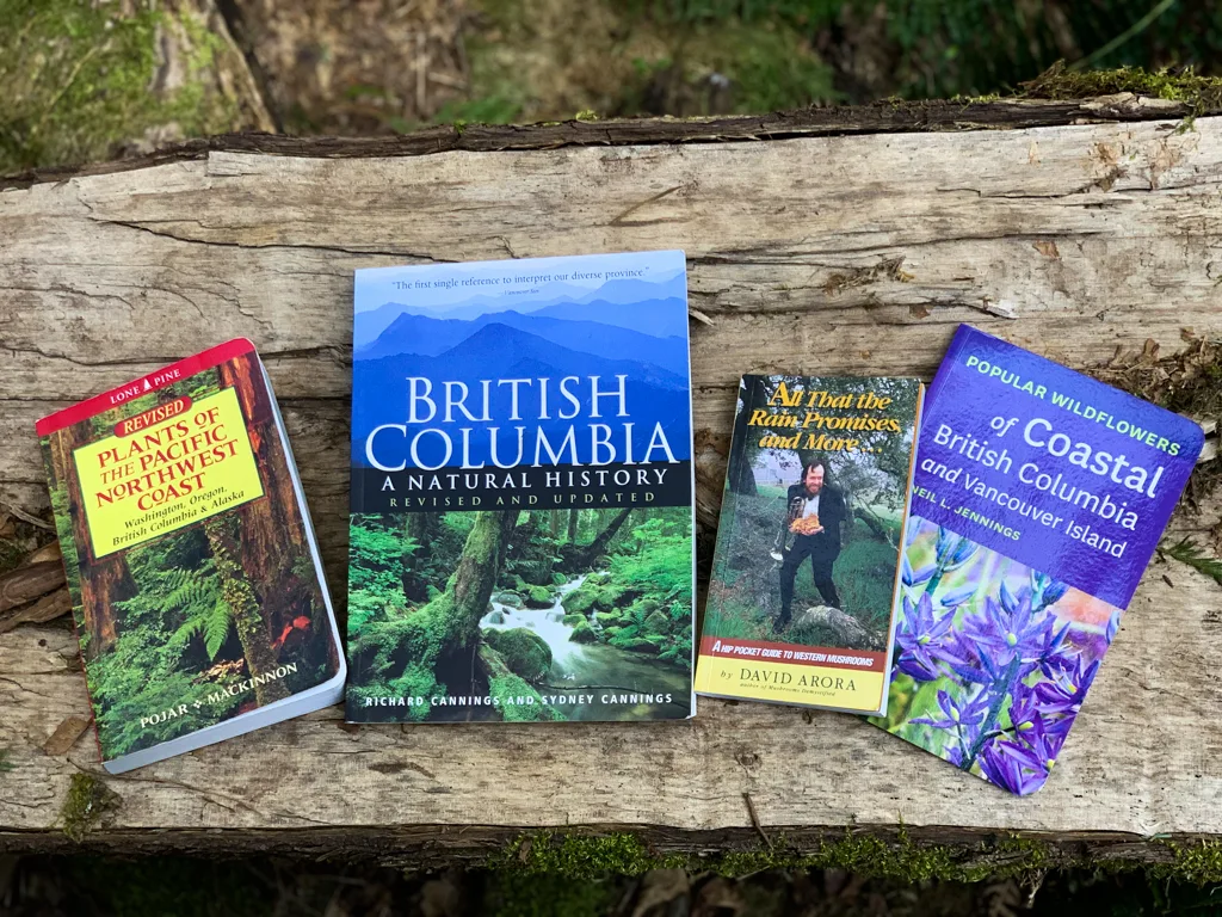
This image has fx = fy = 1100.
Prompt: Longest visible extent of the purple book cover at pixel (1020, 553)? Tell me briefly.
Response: It comes to about 23.4 cm.

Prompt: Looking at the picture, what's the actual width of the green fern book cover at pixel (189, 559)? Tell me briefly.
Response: Around 14.4 cm across.

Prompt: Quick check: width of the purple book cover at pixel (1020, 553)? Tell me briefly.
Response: 13.3 cm or so.

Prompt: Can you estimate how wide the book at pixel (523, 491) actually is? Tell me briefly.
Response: About 19.6 cm, judging by the image.

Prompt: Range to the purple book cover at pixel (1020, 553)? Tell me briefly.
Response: About 62.9 cm from the camera.

